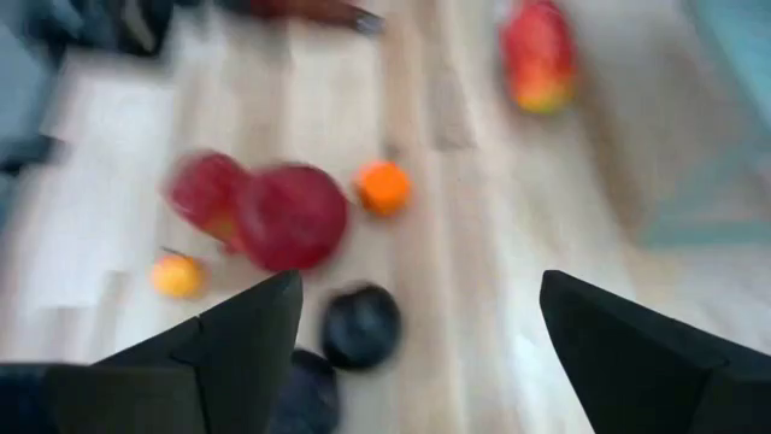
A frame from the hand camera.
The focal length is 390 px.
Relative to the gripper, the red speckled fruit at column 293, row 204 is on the left.
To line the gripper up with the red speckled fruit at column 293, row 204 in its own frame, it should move 2.7 inches left and 0.8 inches down.
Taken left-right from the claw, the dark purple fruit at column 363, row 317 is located 1.0 inches left.
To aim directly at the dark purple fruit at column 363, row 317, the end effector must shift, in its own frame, down.
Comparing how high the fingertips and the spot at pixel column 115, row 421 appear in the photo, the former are higher.
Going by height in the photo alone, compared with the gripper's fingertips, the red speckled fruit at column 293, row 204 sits higher.
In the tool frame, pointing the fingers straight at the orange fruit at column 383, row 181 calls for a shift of 0.5 inches left and 0.8 inches down.
